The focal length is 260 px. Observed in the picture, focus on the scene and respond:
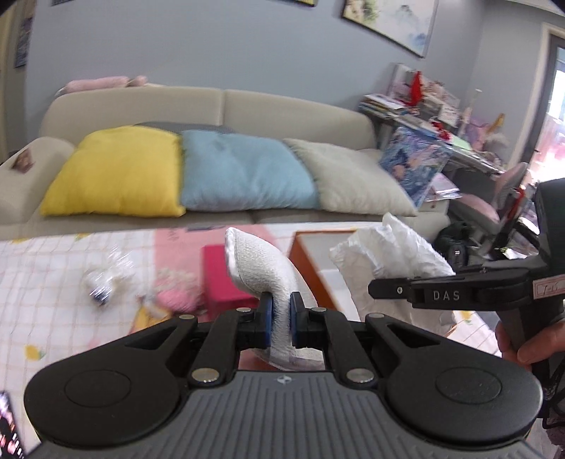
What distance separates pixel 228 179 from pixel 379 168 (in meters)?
0.683

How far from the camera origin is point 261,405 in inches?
1.96

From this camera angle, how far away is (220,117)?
1197 mm

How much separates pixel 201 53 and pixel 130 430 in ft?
5.086

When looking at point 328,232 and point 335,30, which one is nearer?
point 328,232

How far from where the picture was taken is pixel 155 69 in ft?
3.535

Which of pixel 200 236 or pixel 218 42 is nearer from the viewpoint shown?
pixel 200 236

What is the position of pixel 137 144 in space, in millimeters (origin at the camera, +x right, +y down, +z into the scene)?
(-461, -288, 696)

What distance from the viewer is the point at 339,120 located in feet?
4.793

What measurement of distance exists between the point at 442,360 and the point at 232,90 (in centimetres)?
145.5

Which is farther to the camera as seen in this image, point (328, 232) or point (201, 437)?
point (328, 232)

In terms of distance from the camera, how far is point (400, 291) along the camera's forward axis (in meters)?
0.196

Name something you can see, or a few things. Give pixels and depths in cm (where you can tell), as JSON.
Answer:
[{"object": "cream-white towel", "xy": [260, 265]}, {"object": "red-lidded box", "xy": [219, 275], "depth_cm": 37.3}]

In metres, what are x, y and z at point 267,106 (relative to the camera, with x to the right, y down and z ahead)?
(-0.088, -0.694, 1.279)

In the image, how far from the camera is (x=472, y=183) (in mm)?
1791

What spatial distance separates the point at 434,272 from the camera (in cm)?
19.0

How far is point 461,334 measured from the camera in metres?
0.514

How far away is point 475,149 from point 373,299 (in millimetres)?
2320
